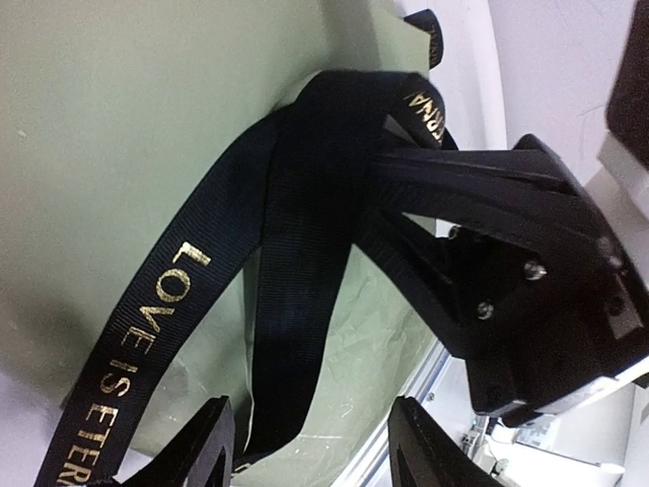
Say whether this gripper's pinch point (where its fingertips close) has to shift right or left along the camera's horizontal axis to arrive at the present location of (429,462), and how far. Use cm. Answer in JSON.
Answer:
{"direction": "right", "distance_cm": 2.5}

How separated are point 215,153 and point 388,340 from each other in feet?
0.53

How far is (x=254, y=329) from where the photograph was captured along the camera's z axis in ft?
0.36

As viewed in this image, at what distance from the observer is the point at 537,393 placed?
3.27 inches

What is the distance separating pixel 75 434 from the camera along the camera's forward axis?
2.75 inches

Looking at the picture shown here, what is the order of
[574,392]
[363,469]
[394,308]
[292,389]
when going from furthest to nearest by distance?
[363,469] > [394,308] > [292,389] > [574,392]

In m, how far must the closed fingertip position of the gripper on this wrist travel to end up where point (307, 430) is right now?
0.08

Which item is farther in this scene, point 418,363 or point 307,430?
point 418,363

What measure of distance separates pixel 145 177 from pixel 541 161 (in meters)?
0.12

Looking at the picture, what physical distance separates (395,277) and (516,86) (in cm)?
57.0

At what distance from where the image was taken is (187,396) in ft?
0.32

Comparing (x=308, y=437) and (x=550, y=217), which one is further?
(x=308, y=437)

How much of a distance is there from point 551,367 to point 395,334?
127 millimetres

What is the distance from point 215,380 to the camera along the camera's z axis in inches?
4.11

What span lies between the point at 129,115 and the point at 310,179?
4.9 cm

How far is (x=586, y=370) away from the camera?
7.0cm

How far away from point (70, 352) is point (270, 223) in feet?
0.21

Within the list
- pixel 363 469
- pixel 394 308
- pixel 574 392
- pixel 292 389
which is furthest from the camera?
pixel 363 469

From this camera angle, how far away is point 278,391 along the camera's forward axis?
105mm

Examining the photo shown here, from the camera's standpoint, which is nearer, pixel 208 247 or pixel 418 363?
pixel 208 247

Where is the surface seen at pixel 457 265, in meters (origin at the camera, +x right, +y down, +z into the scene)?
(0.051, 0.010, 0.116)

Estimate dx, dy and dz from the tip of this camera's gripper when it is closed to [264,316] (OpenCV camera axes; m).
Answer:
(-0.016, -0.028, 0.009)

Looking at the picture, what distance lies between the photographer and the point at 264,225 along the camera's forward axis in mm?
98

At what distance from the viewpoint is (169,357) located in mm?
90

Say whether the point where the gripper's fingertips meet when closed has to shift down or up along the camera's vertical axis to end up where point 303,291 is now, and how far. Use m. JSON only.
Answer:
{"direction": "up", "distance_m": 0.036}

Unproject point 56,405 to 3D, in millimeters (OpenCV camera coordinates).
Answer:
(-68, 44, 65)

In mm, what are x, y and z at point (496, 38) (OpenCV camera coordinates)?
(303, -333, 458)
